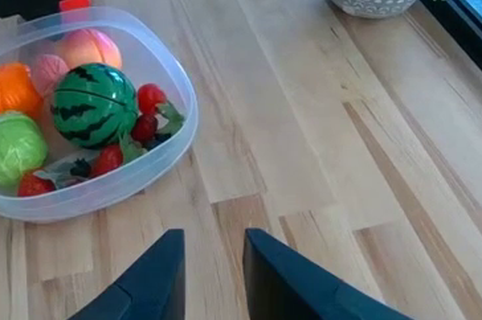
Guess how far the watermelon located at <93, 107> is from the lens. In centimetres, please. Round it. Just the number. 28
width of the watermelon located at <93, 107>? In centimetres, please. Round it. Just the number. 6
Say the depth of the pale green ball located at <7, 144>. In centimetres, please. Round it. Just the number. 29
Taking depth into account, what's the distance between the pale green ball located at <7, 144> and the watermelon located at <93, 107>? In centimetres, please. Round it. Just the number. 6
